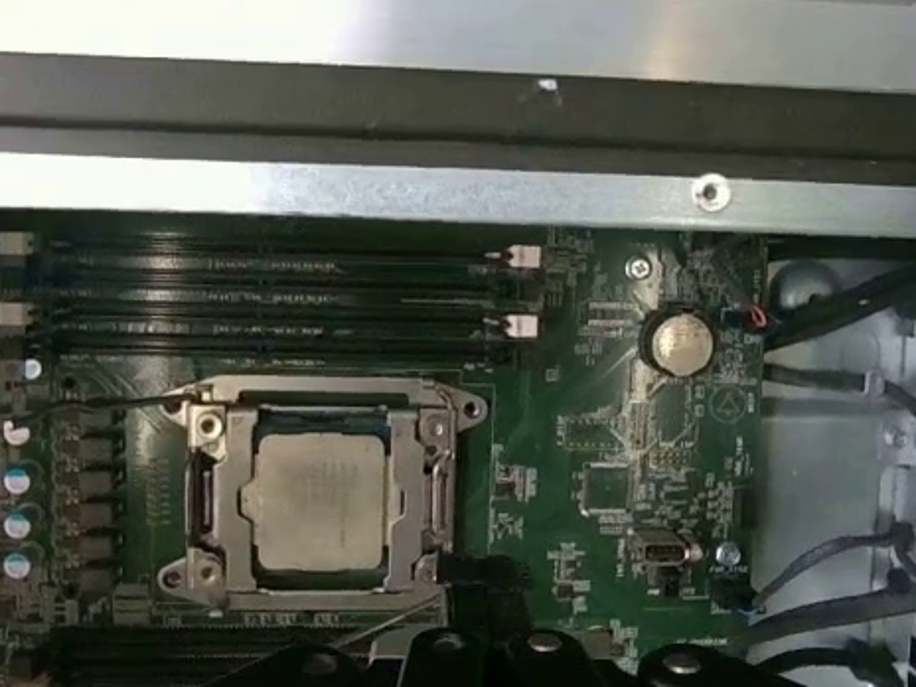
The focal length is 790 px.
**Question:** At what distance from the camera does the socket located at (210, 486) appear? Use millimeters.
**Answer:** Estimated at 245 mm.

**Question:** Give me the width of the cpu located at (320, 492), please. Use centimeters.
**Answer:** It measures about 4.5 cm.

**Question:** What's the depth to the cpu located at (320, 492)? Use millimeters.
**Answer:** 245 mm or so.

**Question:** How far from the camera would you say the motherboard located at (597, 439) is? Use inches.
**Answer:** That's 10.2 in.

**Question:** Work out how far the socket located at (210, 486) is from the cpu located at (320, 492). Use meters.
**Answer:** They're about 0.035 m apart.

